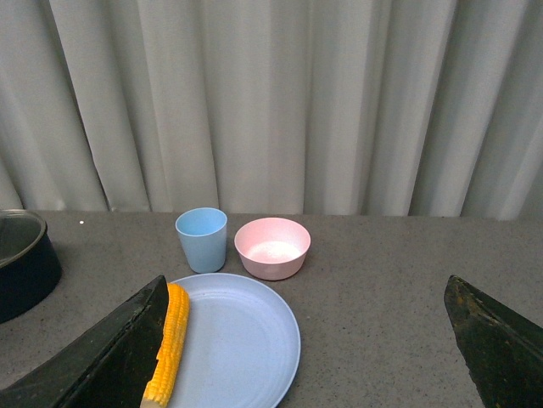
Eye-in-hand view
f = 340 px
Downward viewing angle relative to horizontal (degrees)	30
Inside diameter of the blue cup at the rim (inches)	2.8
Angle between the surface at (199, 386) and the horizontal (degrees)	2
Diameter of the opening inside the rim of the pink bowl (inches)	4.4
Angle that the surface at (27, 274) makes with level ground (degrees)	86
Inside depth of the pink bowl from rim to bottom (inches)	1.7
